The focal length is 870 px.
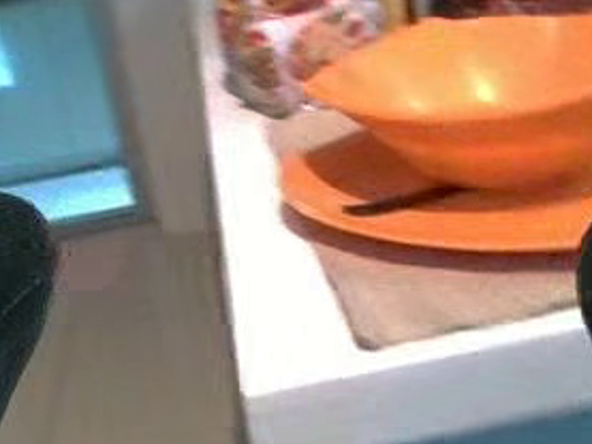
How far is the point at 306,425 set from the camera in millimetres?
308

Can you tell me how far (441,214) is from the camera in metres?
0.394

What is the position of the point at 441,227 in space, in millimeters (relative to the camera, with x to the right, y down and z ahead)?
(61, 2, 374)

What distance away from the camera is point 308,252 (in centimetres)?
39.6

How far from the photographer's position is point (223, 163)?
1.783ft

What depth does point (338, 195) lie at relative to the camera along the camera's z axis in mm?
427

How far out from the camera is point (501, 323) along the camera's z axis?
315mm

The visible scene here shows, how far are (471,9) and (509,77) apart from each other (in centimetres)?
16.6

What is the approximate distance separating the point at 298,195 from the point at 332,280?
0.068m

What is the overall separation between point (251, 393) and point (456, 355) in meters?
0.071

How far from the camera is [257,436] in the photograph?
0.309m

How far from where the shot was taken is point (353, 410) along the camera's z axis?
30.7cm

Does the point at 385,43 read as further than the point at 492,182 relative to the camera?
Yes

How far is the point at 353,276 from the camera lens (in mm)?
363

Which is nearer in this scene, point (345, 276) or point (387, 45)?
point (345, 276)

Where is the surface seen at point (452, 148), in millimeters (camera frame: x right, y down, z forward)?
(67, -33, 383)

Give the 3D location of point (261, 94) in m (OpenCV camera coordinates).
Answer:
(-0.025, -0.091, 0.617)

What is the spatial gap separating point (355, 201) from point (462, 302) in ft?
0.335

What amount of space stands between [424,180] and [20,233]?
356mm

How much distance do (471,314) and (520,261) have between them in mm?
43
